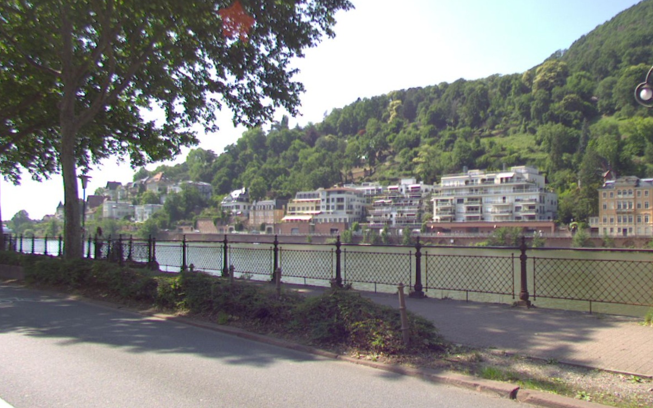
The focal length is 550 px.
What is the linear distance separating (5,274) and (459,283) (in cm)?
1534

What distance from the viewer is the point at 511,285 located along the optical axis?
1000 centimetres

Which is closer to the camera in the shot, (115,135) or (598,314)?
(598,314)

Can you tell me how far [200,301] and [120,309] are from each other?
99.9 inches

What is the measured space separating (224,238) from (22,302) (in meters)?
5.67

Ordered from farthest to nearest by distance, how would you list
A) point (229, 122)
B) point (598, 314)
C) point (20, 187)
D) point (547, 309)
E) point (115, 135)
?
point (20, 187), point (115, 135), point (229, 122), point (547, 309), point (598, 314)

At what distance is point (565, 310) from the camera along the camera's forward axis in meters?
9.37

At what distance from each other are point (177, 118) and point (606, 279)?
23222 mm

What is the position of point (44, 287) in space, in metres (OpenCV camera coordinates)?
(-7.67, 2.25, 15.77)

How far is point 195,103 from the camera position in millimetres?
29688

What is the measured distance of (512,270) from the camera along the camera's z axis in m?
9.97

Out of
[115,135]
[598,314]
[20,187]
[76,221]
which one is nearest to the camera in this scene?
[598,314]

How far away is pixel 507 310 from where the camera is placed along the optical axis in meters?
9.58

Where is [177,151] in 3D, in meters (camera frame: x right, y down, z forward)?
(-7.82, -2.68, 30.12)

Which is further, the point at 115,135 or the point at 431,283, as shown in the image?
the point at 115,135

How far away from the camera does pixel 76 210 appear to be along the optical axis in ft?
68.2

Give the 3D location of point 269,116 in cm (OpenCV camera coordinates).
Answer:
(-228, -349, 2305)

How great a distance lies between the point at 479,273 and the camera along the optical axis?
10607 millimetres

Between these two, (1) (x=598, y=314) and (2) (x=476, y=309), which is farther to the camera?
(2) (x=476, y=309)

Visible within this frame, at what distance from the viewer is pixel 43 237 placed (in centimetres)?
3439

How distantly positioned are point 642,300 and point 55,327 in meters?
9.51

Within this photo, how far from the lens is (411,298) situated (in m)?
11.6

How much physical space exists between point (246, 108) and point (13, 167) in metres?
36.9
